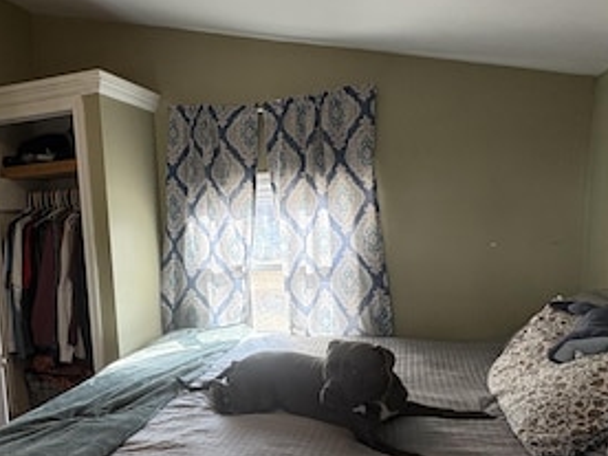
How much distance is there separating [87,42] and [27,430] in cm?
261

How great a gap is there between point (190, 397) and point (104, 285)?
3.33 ft

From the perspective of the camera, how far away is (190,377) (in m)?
2.17

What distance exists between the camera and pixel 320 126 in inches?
127

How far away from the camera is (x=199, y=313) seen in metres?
3.24

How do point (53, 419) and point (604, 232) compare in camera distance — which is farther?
point (604, 232)

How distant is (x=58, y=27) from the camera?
11.1ft

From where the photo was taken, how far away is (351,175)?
125 inches

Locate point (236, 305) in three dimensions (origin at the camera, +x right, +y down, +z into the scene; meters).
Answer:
(-0.42, 0.46, 3.26)

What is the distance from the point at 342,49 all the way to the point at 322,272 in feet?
3.85

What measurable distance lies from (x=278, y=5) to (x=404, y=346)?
1665 mm

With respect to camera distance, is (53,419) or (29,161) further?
(29,161)

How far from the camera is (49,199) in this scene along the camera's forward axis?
3.11 metres

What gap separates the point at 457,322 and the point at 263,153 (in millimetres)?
1382

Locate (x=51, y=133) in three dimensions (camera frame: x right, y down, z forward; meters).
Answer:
(-1.51, -0.56, 3.17)

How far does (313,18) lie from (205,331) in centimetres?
161

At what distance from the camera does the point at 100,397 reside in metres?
1.81

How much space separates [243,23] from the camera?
2974 mm

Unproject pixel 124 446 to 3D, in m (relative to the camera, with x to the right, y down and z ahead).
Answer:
(-0.53, 0.64, 1.50)

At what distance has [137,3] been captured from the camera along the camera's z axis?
9.39 ft

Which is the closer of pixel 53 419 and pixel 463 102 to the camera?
pixel 53 419
